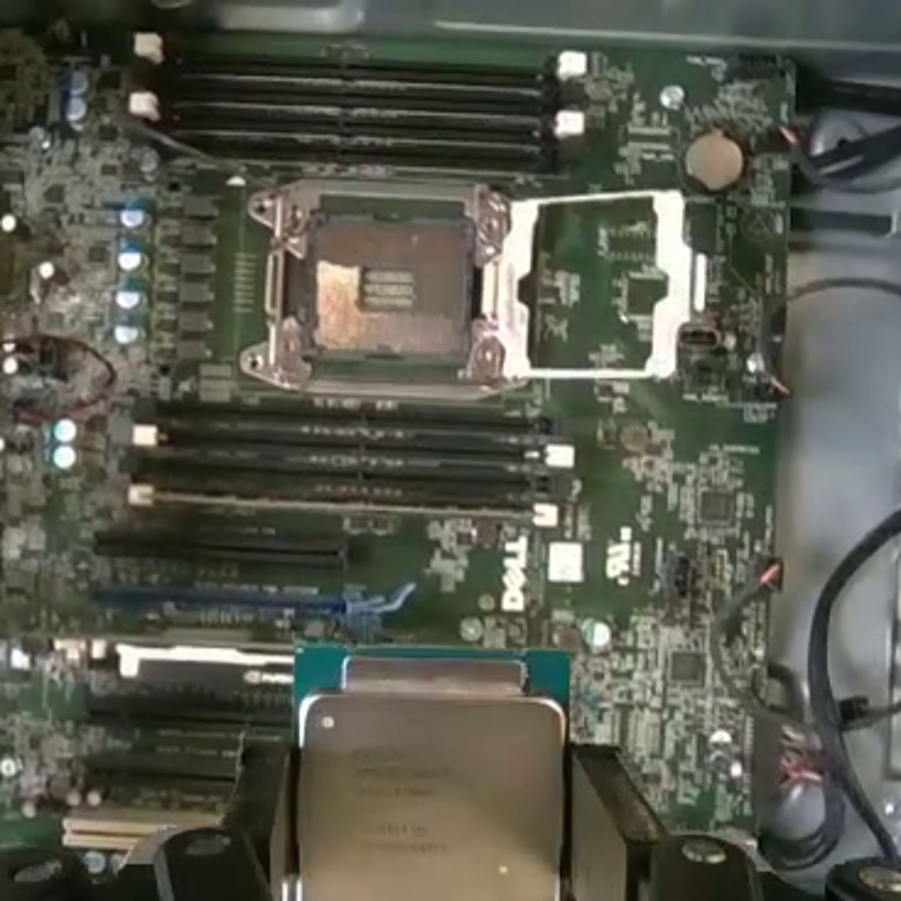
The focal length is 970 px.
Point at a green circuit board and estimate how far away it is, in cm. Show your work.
Position in the image: (595, 543)
Endpoints: (6, 435), (774, 420)
Apparent size = sqrt((774 - 6)^2 + (435 - 420)^2) = 768 px
Physical size: about 27.8 cm
Distance = focal length * physical size / apparent size = 970 * 27.8 / 768 = 35.1 cm
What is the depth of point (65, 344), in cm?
34.9
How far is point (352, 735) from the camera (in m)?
0.157
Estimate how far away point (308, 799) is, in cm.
15.7
